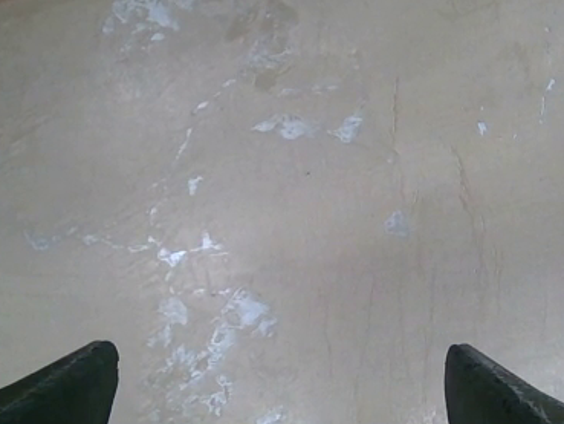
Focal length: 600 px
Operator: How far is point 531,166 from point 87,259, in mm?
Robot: About 298 mm, straight-line.
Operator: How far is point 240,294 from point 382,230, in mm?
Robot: About 102 mm, straight-line.
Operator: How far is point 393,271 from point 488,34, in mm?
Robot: About 169 mm, straight-line.
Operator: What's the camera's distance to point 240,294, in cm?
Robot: The depth is 38.9 cm.
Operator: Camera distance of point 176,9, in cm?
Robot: 40.1 cm from the camera.
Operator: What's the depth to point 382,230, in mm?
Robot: 389 mm from the camera.
